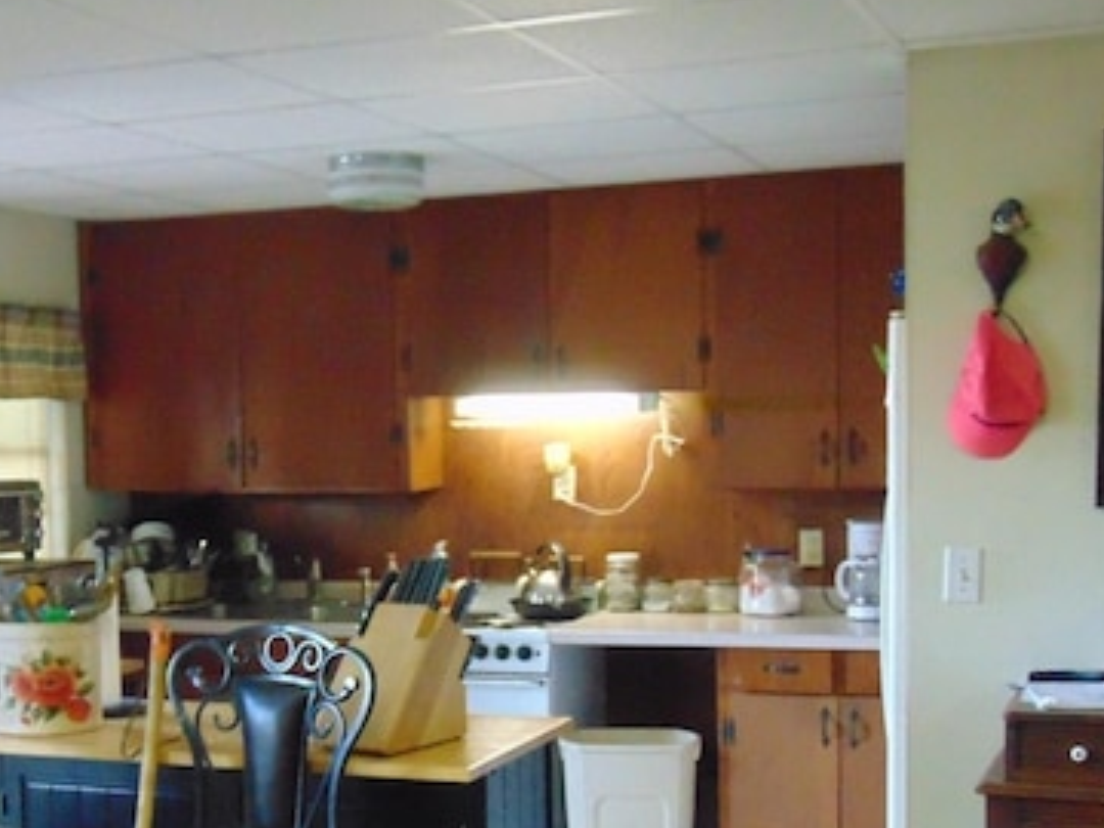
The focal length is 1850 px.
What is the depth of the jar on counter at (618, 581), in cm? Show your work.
Endpoints: (620, 551), (620, 612)
True span ≈ 19.7 cm
Apparent span = 612 − 551 = 61 px
Distance = focal length × true span ÷ apparent span = 1850 × 19.7 ÷ 61 = 597.5 cm
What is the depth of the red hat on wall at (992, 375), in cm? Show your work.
Endpoints: (1011, 318), (966, 455)
True span ≈ 28.0 cm
Apparent span = √((1011 − 966)² + (455 − 318)²) = 144 px
Distance = focal length × true span ÷ apparent span = 1850 × 28.0 ÷ 144 = 359.7 cm
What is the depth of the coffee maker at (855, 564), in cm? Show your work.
Endpoints: (858, 519), (857, 621)
True span ≈ 29.9 cm
Apparent span = √((858 − 857)² + (621 − 519)²) = 102 px
Distance = focal length × true span ÷ apparent span = 1850 × 29.9 ÷ 102 = 542.3 cm
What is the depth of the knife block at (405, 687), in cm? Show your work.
Endpoints: (409, 603), (409, 753)
True span ≈ 28.5 cm
Apparent span = 753 − 603 = 150 px
Distance = focal length × true span ÷ apparent span = 1850 × 28.5 ÷ 150 = 351.5 cm
